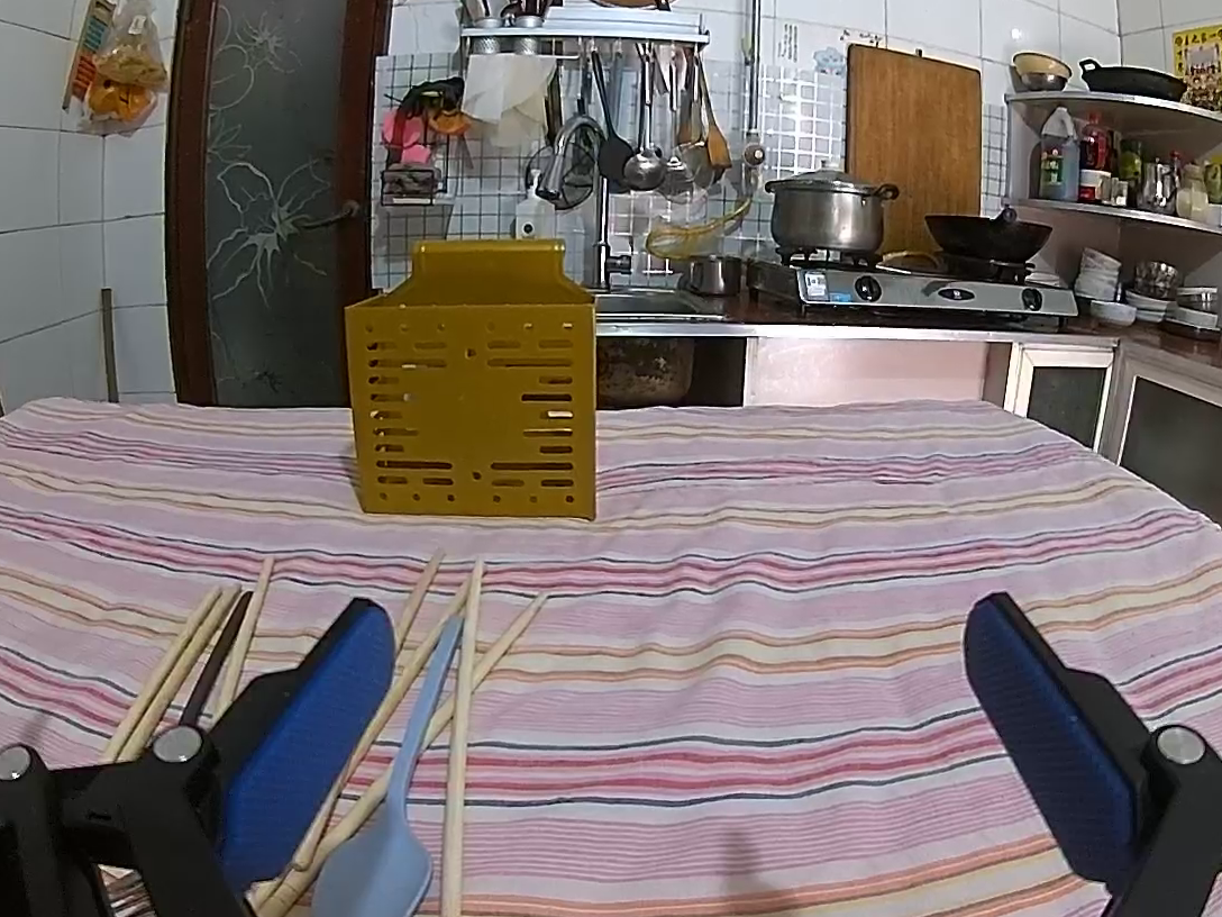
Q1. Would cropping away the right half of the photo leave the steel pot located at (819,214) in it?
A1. no

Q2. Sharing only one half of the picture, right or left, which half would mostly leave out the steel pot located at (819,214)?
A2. left

